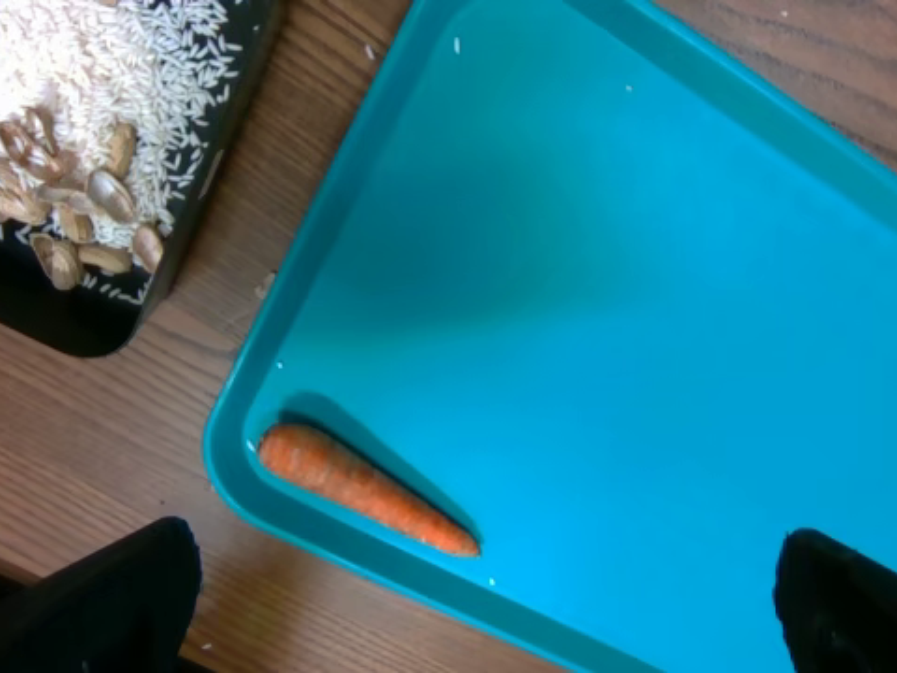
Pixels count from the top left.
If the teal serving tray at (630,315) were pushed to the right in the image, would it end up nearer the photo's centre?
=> no
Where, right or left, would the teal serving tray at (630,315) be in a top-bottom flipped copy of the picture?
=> right
